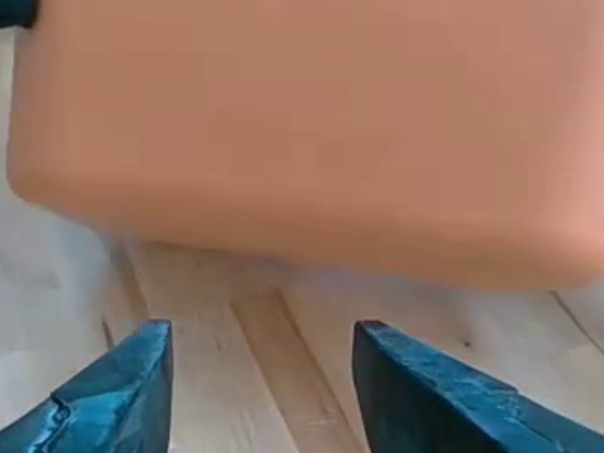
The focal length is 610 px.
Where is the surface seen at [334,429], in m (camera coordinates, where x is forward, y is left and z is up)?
(0.294, -0.015, -0.098)

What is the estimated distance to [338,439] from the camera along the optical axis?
0.290 meters

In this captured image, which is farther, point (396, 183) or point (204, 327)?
point (204, 327)

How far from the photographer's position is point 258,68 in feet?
0.671

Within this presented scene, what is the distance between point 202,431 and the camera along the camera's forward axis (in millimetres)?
283

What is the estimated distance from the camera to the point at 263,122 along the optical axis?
209mm

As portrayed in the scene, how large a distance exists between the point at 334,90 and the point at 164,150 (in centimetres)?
6.3

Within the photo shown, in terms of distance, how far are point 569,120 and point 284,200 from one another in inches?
3.76

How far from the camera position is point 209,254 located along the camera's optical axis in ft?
1.187

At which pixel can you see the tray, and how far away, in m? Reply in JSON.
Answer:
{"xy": [351, 90], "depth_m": 0.206}

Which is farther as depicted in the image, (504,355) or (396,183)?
(504,355)

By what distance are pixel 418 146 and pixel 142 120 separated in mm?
96

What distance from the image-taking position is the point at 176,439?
0.915 ft

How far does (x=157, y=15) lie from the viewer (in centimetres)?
20.5

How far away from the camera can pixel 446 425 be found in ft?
0.245

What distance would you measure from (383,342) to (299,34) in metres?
0.134

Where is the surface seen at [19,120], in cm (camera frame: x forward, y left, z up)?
(22.2, 11.0, 4.2)

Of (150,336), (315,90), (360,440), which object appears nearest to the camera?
(150,336)
